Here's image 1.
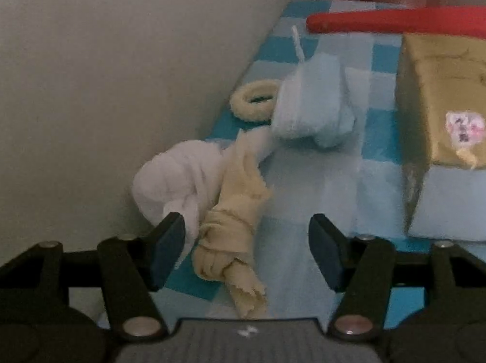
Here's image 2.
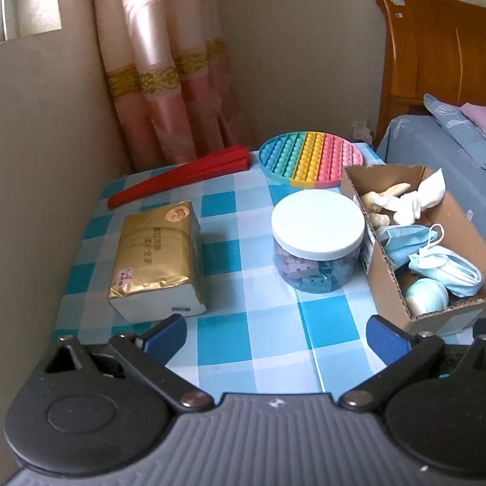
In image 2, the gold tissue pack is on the left.
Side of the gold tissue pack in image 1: right.
